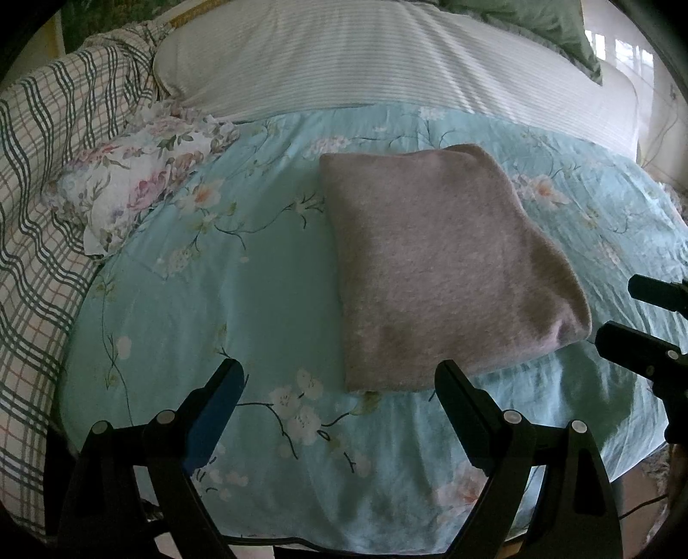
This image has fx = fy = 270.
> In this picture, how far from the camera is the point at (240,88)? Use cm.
49.0 centimetres.
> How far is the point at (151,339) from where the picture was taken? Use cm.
23.6 centimetres.
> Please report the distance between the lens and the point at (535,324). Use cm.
16.4 centimetres.
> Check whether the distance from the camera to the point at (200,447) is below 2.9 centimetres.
No.
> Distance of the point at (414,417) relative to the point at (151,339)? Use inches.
10.7 inches.
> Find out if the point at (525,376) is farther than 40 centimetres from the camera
No.
